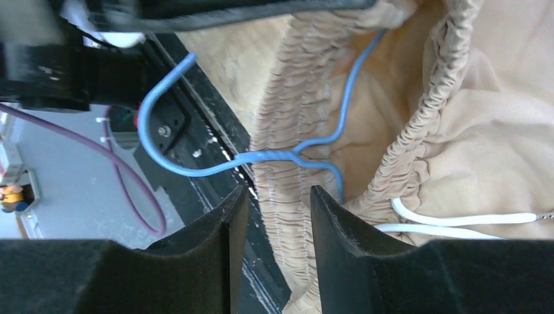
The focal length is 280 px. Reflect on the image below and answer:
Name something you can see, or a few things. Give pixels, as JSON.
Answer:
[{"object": "waistband", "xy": [284, 98]}, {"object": "blue hanger", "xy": [274, 156]}]

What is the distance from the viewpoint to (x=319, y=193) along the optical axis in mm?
128

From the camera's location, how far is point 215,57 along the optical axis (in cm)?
29.9

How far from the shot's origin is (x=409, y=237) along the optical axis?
20.4 centimetres

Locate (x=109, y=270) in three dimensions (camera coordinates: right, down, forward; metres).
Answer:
(-0.021, 0.013, 0.034)

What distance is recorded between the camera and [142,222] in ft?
1.262

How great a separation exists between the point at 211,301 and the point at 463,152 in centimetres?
18.3

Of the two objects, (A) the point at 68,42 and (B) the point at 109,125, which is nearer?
(A) the point at 68,42

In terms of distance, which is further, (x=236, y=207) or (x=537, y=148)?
(x=537, y=148)

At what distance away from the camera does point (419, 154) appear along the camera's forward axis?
0.612 feet

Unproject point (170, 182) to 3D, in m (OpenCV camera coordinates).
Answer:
(-0.137, 0.026, 0.348)

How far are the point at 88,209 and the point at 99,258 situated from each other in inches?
21.24

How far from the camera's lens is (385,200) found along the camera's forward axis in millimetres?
200

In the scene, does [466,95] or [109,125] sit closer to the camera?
[466,95]

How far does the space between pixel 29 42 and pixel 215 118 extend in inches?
6.48

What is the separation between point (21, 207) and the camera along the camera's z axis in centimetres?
58.8

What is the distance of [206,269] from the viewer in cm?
6.5

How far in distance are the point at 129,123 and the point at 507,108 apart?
1.332 ft
